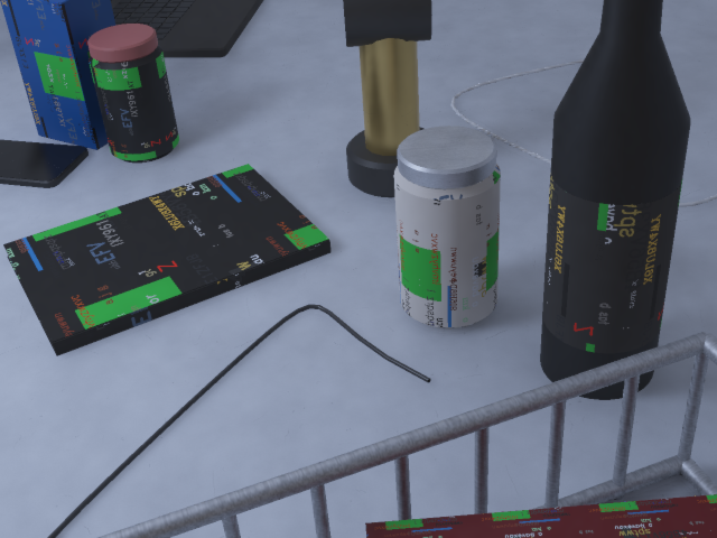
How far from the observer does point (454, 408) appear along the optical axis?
2.092 ft

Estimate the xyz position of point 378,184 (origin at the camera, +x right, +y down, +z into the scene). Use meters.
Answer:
(0.017, -0.076, 0.856)

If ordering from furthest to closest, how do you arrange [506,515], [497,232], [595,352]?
[497,232], [595,352], [506,515]

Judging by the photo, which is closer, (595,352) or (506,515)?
(506,515)

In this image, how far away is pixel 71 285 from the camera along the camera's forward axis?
29.94 inches

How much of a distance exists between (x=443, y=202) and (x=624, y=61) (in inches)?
6.33

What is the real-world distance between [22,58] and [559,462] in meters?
0.707

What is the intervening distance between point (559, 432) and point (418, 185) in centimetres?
20.6

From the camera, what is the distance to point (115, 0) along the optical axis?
1.333m

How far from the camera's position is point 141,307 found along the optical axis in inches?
28.72

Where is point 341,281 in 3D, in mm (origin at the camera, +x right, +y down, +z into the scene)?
(-14, 10, 764)

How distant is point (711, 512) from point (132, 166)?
26.05 inches

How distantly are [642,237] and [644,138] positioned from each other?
6.4 centimetres

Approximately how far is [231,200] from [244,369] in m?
0.220

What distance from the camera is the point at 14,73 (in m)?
1.171

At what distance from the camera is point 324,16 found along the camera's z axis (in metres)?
1.255

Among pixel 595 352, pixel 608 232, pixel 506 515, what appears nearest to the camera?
pixel 506 515

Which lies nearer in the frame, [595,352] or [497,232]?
[595,352]

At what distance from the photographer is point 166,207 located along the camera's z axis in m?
0.851

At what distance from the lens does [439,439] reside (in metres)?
0.475

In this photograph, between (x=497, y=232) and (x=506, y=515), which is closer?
(x=506, y=515)

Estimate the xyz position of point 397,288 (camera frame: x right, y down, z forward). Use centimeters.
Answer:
(3.0, 1.5, 75.1)

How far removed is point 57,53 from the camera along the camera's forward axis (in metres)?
0.932
